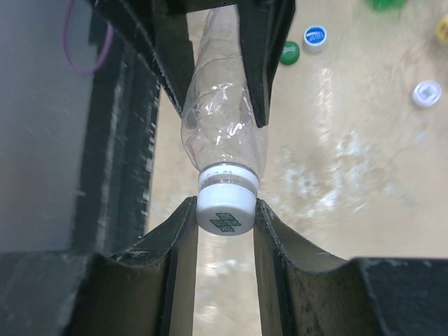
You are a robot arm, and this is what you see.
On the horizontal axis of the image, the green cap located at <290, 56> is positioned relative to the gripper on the right.
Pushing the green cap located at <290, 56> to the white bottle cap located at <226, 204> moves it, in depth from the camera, closer
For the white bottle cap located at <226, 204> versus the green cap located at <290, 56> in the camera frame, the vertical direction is down.
